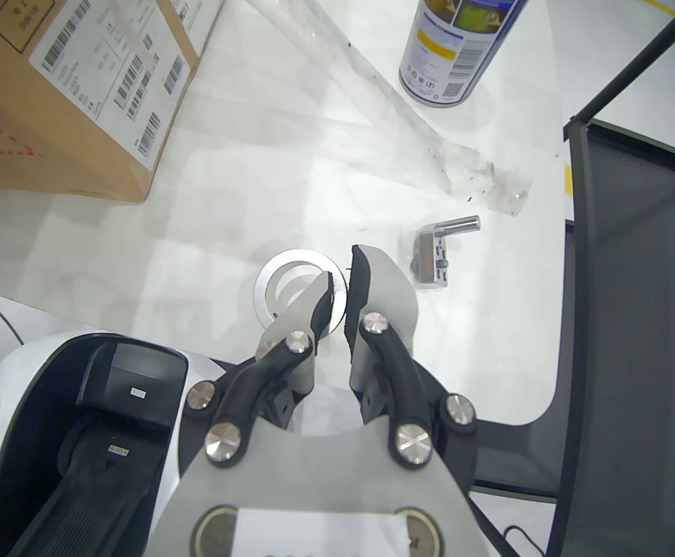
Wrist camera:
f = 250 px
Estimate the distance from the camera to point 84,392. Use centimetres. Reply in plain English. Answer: About 47.9cm from the camera.
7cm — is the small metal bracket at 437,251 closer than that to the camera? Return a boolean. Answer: False
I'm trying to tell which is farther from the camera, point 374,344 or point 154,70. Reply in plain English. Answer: Point 154,70 lies farther out.
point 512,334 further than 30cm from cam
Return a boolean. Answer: False
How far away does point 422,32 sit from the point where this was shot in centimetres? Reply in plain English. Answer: Point 422,32 sits about 15.8cm away.
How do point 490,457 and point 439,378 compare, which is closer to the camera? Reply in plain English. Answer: I'd say point 439,378.
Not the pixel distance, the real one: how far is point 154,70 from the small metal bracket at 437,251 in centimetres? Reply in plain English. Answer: Close to 23.2cm.
